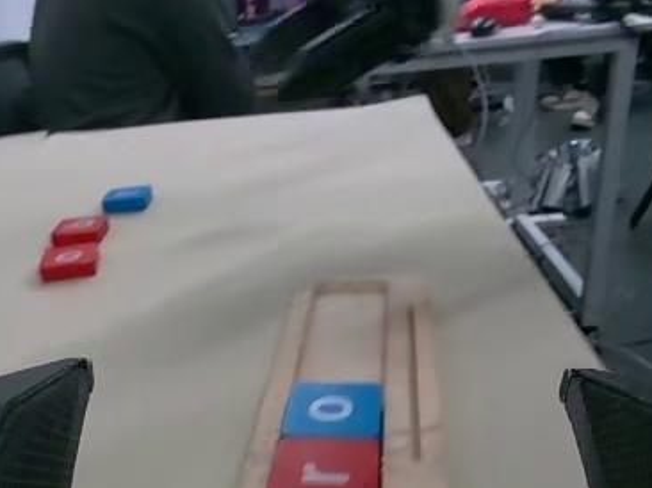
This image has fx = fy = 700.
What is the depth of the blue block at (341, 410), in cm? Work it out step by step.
Physical size ≈ 3.0 cm
Edges: (288, 409), (382, 411)
Apparent size = sqrt((382 - 288)^2 + (411 - 409)^2) = 94 px
Distance = focal length * physical size / apparent size = 700 * 3.0 / 94 = 22.3 cm
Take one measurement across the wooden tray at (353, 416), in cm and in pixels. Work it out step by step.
Physical size ≈ 5.8 cm
Edges: (259, 416), (440, 416)
Apparent size = 440 - 259 = 181 px
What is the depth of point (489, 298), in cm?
29.7
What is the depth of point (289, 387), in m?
0.24
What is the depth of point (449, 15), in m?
0.30
